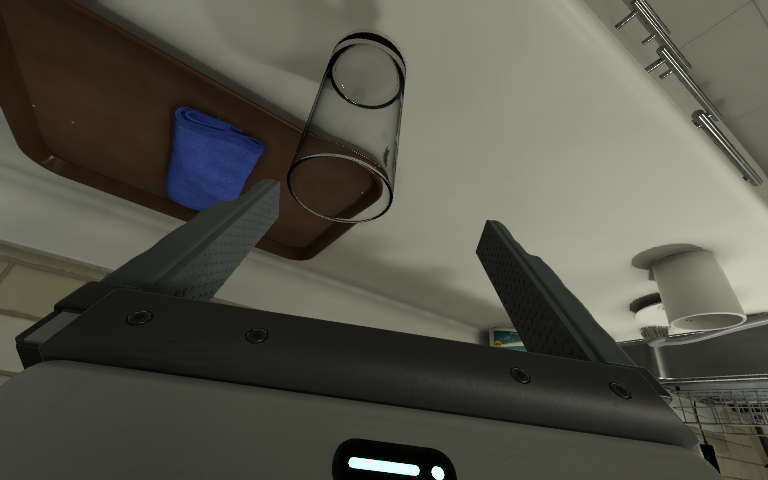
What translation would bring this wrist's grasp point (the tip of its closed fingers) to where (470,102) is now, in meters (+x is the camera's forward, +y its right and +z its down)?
(0.105, 0.083, -0.117)

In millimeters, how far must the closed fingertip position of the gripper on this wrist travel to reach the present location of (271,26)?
199

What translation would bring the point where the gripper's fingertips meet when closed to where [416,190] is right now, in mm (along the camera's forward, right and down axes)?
(225, 44, -51)

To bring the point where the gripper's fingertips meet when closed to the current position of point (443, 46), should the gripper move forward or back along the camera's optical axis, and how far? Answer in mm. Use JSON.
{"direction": "forward", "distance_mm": 64}

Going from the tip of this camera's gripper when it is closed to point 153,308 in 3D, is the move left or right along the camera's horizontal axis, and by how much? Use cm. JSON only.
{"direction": "left", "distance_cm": 4.9}

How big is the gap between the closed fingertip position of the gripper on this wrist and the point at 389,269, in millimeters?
444

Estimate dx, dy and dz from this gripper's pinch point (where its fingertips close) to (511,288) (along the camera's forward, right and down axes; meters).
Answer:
(-0.049, 0.062, 0.037)

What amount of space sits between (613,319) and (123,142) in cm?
94.7

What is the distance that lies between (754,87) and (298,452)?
179.3 centimetres

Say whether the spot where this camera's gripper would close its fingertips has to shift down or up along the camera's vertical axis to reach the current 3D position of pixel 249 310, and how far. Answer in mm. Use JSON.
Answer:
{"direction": "down", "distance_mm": 30}

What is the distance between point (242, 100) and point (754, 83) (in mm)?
1682

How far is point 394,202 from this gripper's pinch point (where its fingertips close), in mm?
255

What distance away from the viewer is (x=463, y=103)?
0.32 metres

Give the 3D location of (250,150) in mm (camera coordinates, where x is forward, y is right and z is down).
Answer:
(377, -153, -102)

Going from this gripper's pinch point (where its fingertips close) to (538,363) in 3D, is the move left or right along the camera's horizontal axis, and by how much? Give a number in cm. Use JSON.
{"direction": "right", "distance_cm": 3.8}

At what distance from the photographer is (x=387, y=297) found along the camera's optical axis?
775 millimetres

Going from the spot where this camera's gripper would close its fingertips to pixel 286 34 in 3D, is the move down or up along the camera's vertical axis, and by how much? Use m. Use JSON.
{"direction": "up", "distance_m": 0.159}

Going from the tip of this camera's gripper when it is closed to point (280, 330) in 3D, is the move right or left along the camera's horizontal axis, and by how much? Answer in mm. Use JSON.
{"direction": "left", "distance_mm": 22}

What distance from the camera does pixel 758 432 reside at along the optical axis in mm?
1253

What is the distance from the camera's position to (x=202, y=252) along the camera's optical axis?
115 mm
